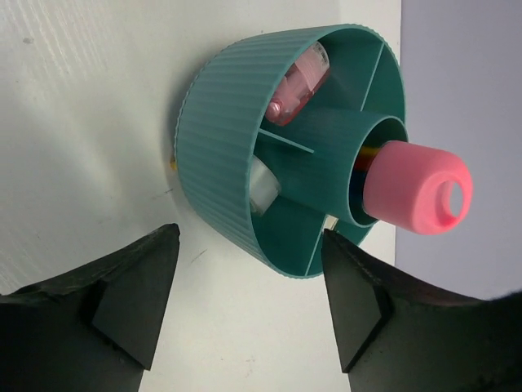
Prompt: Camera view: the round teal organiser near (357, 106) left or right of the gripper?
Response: Right

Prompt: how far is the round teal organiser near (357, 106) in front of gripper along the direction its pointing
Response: About 7.8 cm

